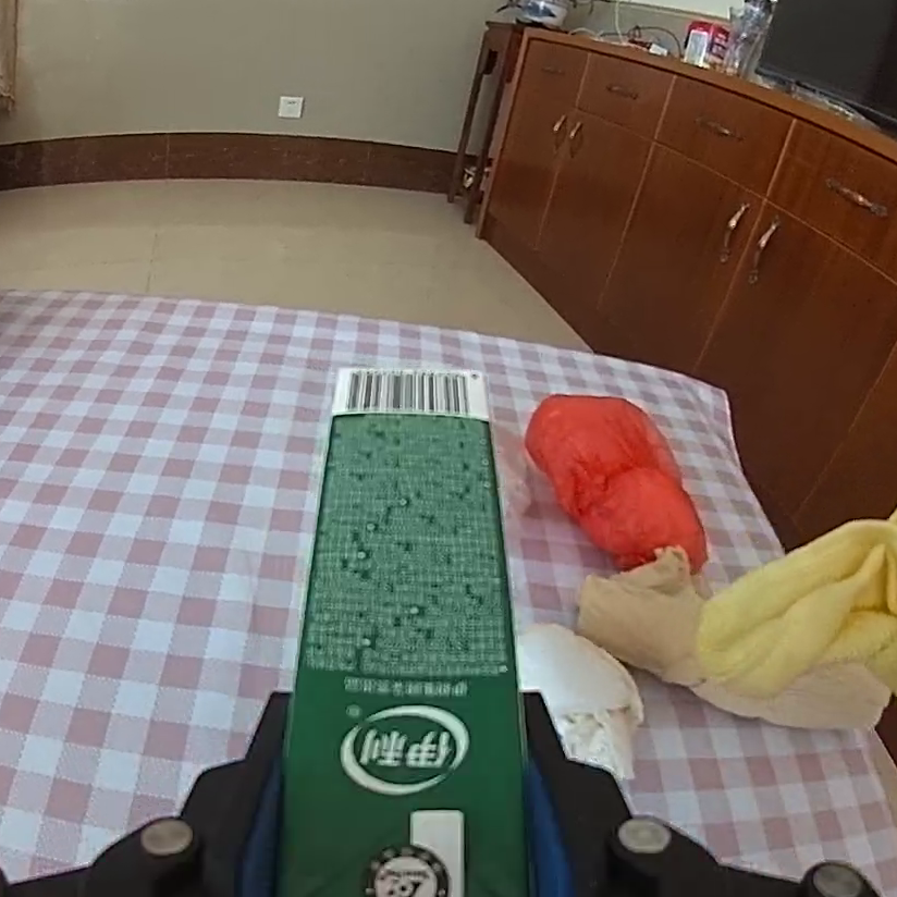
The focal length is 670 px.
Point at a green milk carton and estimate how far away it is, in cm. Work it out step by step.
Location: (404, 661)
Endpoints: (296, 663), (515, 650)
Span in the image = sqrt((515 - 296)^2 + (663 - 650)^2) = 219 px
Physical span ≈ 3.6 cm
Distance from the camera = focal length * physical span / span in the image = 670 * 3.6 / 219 = 11.0 cm
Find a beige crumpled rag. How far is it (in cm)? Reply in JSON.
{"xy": [649, 612], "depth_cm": 25.0}
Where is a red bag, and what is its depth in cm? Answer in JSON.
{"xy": [611, 481], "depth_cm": 29.1}
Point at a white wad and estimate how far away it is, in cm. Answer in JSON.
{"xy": [578, 683], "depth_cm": 21.5}
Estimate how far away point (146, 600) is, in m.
0.252
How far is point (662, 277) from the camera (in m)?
1.264
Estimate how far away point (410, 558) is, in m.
0.119
